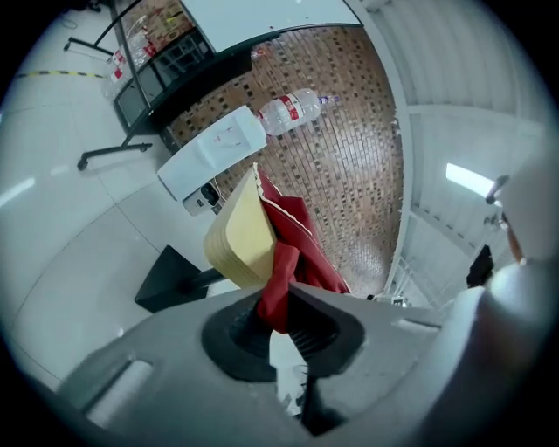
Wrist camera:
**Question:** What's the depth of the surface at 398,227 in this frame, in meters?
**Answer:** 1.988m

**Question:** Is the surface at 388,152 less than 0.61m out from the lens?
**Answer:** no

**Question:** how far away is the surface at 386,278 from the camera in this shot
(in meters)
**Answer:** 3.088m

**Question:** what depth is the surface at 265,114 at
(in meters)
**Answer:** 0.763m

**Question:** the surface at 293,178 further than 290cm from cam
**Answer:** no

